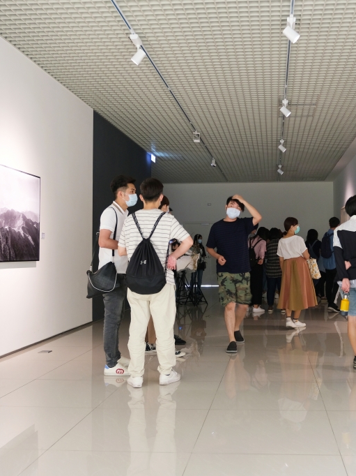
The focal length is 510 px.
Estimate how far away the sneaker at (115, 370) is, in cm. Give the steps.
Opposite edges: (103, 370), (127, 370)
Actual size parallel to the image plane: about 21.9 cm
Apparent size = 127 - 103 = 24 px
Distance from the camera = focal length * actual size / apparent size = 510 * 21.9 / 24 = 465.4 cm
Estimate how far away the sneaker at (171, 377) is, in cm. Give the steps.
Opposite edges: (159, 381), (180, 374)
Actual size parallel to the image plane: about 19.0 cm
Apparent size = sqrt((180 - 159)^2 + (381 - 374)^2) = 22 px
Distance from the camera = focal length * actual size / apparent size = 510 * 19.0 / 22 = 440.5 cm
